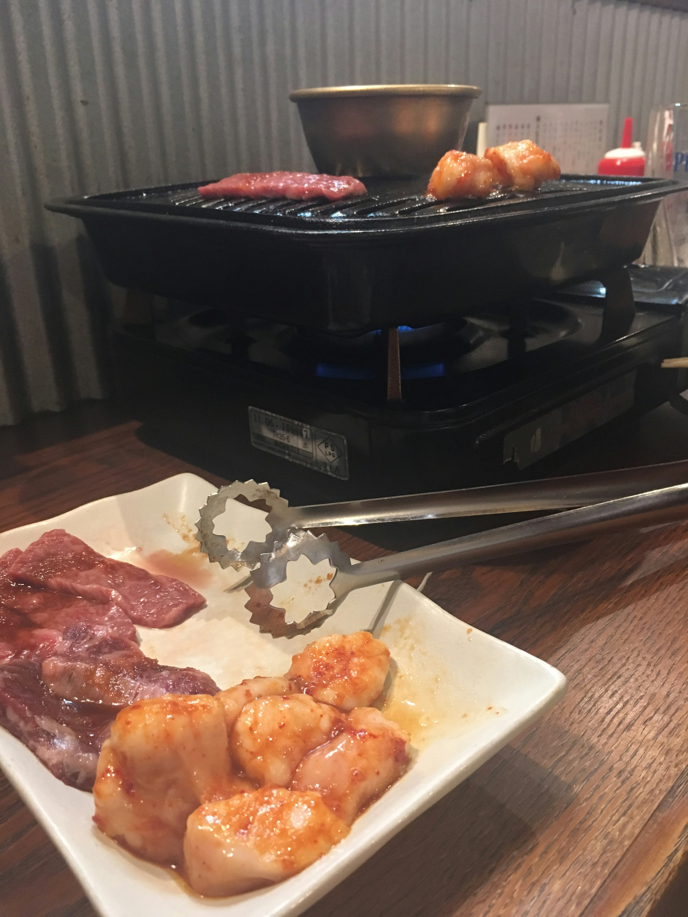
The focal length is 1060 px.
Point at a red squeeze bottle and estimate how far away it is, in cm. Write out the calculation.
Location: (624, 156)
Edges: (614, 174), (632, 118)
Size in pixels = √((632 − 614)² + (174 − 118)²) = 59 px
Actual size ≈ 5.9 cm
Distance = focal length × actual size / size in pixels = 1060 × 5.9 / 59 = 106.0 cm
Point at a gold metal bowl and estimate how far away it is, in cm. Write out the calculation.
Location: (382, 127)
Edges: (304, 132), (467, 121)
Size in pixels = √((467 − 304)² + (132 − 121)²) = 163 px
Actual size ≈ 10.4 cm
Distance = focal length × actual size / size in pixels = 1060 × 10.4 / 163 = 67.6 cm
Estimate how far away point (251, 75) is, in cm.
82.8
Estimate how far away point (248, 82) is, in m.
0.828
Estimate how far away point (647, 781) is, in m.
0.412
